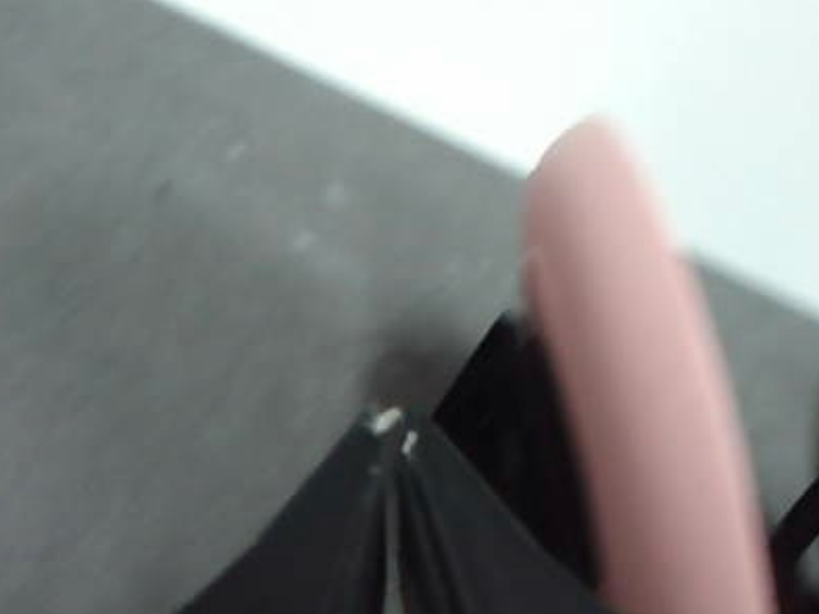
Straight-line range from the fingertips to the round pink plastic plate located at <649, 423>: 12.1 cm.
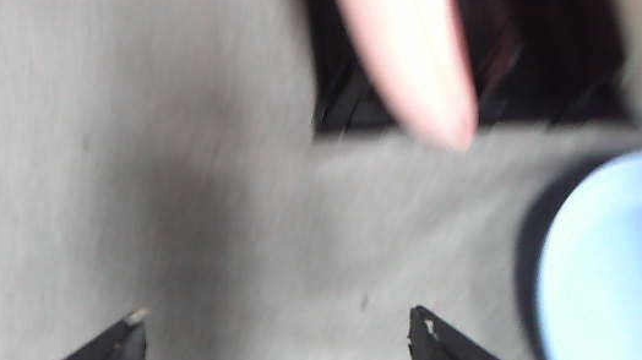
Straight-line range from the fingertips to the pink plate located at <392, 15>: 14.7 cm.
